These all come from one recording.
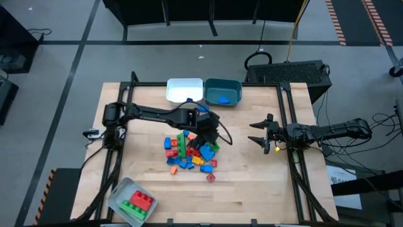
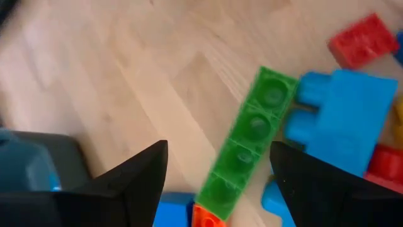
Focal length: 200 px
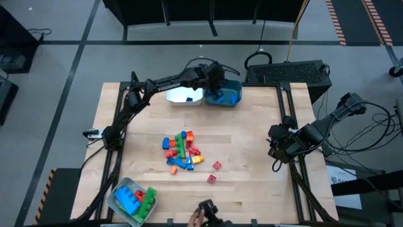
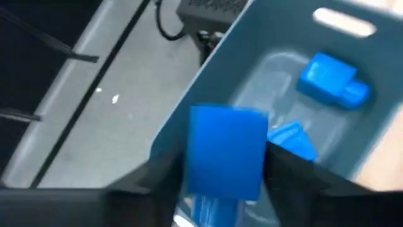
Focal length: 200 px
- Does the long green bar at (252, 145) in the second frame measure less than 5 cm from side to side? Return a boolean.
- True
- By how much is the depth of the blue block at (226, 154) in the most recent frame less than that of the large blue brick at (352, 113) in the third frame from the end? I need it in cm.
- 5.0 cm.
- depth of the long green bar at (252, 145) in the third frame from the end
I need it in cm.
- 16.0 cm.
